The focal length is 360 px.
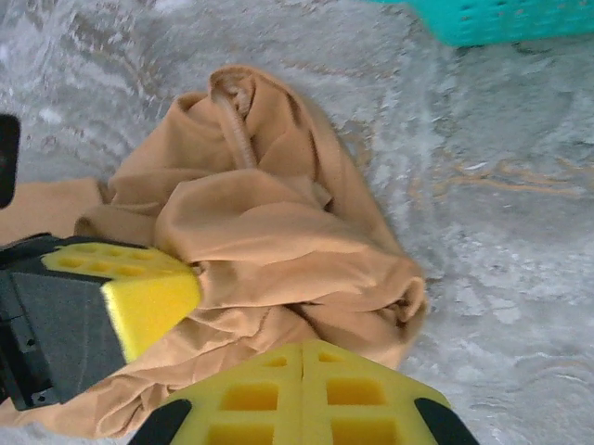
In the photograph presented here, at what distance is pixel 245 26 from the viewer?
0.257 metres

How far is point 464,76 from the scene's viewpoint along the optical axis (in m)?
0.199

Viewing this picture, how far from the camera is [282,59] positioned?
0.243 m

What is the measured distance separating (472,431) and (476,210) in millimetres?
114

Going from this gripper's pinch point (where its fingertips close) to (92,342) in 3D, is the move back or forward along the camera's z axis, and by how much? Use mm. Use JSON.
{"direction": "forward", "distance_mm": 47}

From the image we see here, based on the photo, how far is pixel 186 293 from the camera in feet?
0.522

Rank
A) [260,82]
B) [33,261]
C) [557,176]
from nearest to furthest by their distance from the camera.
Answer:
[33,261], [557,176], [260,82]

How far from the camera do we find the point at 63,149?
1.055 ft

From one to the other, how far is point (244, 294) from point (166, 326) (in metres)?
0.036

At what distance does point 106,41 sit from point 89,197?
0.141 metres

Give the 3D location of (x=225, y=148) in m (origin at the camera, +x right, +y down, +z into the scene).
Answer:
(-0.048, -0.049, 0.239)

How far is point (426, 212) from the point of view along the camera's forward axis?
201mm

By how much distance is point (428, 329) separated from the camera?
196 mm

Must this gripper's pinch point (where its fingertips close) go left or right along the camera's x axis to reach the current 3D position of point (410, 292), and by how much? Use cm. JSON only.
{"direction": "right", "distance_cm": 5.0}

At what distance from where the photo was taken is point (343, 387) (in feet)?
0.236

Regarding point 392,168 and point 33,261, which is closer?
point 33,261

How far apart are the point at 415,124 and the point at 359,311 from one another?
4.45 inches

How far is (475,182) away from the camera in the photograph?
19.3cm

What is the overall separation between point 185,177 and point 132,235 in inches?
1.91

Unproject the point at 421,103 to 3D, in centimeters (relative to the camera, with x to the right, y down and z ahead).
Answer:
(7.1, -6.9, 20.6)

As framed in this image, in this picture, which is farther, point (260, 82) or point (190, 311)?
point (260, 82)

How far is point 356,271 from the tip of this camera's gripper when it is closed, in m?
0.073

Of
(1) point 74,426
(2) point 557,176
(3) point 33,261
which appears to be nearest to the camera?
(3) point 33,261

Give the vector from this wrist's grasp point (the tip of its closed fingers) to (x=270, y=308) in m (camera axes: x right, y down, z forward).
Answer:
(-0.014, 0.005, 0.080)

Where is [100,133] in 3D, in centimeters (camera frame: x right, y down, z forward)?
(-16.8, -7.6, 30.5)

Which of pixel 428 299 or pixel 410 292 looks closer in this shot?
pixel 410 292

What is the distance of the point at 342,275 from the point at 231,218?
62 mm
